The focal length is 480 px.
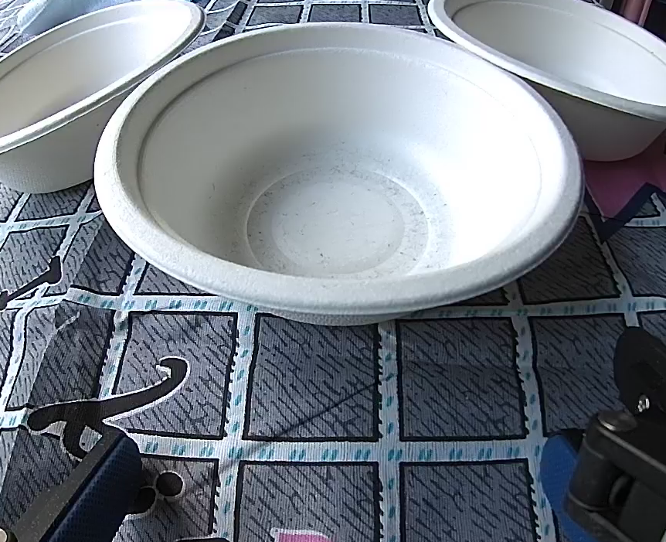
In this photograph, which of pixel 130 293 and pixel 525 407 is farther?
pixel 130 293

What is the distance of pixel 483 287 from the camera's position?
8.2cm

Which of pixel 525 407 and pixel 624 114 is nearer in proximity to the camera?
pixel 525 407

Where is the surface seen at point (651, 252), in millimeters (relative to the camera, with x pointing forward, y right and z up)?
(136, 109, 8)

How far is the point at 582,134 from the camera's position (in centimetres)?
14.5

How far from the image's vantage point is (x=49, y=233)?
0.149 m

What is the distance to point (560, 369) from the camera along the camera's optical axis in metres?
0.112

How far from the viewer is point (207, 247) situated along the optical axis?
0.410 feet

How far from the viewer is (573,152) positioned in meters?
0.110

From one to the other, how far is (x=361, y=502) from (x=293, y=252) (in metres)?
0.073

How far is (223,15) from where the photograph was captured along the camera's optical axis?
0.264 m

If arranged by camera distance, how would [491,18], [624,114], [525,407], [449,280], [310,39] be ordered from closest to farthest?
[449,280]
[525,407]
[624,114]
[310,39]
[491,18]

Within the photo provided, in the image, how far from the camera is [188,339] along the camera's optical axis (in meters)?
0.121

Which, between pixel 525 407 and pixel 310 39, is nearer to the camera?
pixel 525 407

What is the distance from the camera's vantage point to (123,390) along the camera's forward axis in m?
0.111

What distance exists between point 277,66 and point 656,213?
14.7cm

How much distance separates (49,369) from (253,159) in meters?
0.092

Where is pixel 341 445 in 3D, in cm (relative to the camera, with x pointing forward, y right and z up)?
(10.3, 0.2, -3.9)

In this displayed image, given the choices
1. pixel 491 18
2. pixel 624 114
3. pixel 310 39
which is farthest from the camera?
pixel 491 18

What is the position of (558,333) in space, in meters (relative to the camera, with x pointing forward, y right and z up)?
(0.119, 0.062, -0.016)

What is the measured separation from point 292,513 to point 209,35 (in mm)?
250

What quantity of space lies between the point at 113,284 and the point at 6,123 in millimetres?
124
